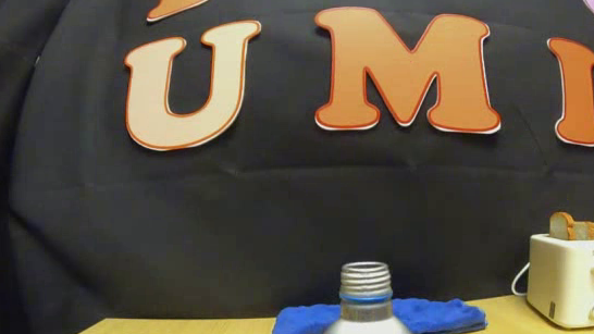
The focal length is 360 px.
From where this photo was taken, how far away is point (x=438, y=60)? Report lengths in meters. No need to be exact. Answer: 0.62
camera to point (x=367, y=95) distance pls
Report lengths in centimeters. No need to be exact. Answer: 62
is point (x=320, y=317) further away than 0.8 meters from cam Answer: no
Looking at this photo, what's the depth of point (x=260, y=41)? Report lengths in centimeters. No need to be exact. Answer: 67
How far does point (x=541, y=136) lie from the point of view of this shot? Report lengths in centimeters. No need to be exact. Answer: 57
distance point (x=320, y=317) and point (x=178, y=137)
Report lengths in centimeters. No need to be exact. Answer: 45
